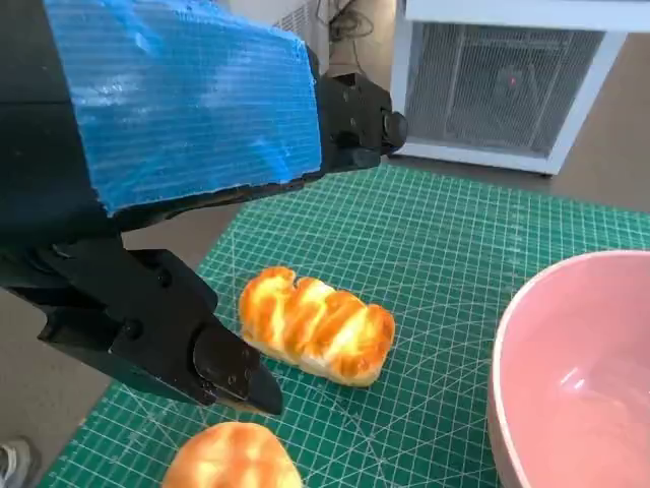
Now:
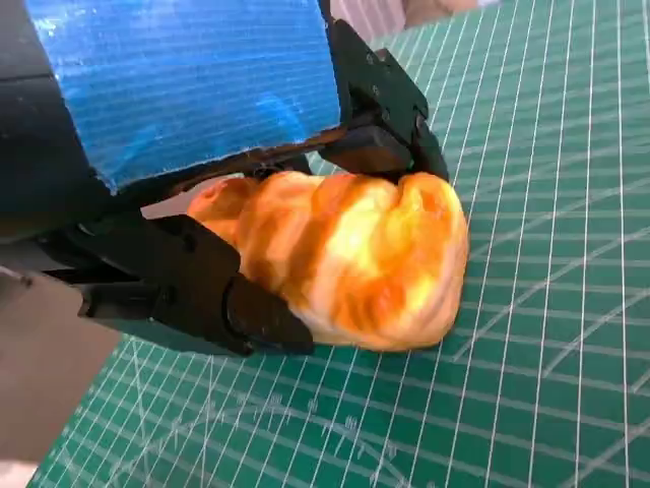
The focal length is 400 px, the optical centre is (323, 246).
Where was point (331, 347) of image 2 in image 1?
[313, 378]
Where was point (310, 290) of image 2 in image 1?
[326, 353]
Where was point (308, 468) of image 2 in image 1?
[301, 437]
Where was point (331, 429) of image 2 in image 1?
[313, 419]
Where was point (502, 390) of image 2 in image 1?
[393, 410]
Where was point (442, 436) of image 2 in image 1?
[367, 427]
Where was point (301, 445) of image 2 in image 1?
[297, 426]
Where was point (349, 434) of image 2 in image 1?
[323, 423]
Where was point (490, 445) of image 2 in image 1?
[386, 432]
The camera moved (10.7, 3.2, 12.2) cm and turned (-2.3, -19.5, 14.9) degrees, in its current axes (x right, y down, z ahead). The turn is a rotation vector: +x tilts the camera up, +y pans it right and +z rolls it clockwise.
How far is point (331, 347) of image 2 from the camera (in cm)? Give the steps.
Match in image 1: (313, 378)
Lens distortion: small
Without the rotation = (313, 378) rotated by (2.3, 19.5, -14.9) degrees = (486, 348)
Shift in x = 486 − 331 = 155 px
Pixels from centre = 486 − 323 = 163 px
Depth = (focal length × move right − pixels from centre × move ahead) / shift = (400 × 10.7 − 163 × 12.2) / 155 = (4280 − 1988.6) / 155 = 2291.4 / 155 = 14.8 cm
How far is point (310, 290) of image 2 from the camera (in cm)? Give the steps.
Match in image 1: (326, 353)
Lens distortion: small
Without the rotation = (326, 353) rotated by (2.3, 19.5, -14.9) degrees = (494, 320)
Shift in x = 494 − 310 = 184 px
Pixels from centre = 494 − 323 = 171 px
Depth = (focal length × move right − pixels from centre × move ahead) / shift = (400 × 10.7 − 171 × 12.2) / 184 = (4280 − 2086.2) / 184 = 2193.8 / 184 = 11.9 cm
